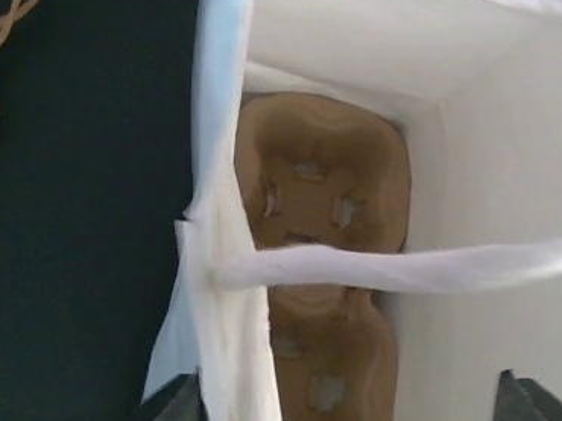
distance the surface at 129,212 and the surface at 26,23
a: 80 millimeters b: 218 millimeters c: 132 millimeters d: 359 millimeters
c
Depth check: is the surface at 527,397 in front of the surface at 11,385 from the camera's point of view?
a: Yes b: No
a
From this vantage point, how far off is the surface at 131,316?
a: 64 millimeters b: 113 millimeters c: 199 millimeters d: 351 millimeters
d
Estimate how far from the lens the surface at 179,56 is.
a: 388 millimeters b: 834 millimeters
a
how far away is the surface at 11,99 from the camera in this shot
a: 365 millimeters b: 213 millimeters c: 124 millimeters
a
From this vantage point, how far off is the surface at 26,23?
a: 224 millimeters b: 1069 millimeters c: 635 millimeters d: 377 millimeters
d
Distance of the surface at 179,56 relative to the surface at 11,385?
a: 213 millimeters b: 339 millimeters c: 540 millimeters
a
